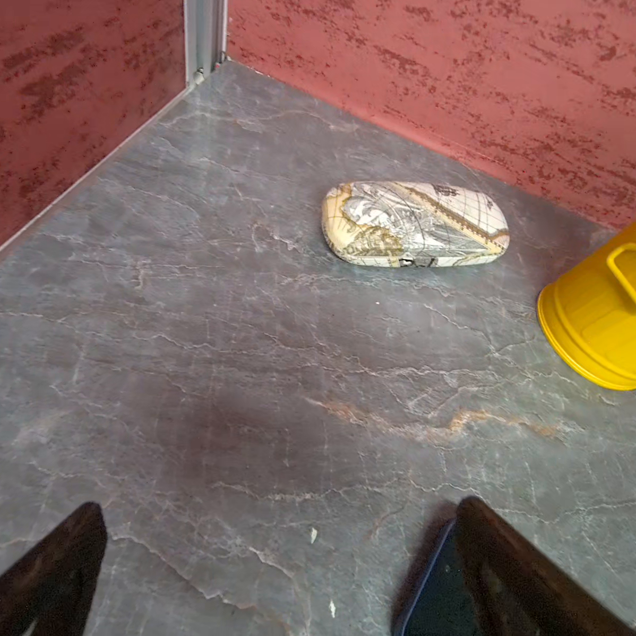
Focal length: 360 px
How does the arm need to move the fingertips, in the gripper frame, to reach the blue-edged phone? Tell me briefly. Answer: That's 0.074 meters right, 0.104 meters down and 0.028 meters forward.
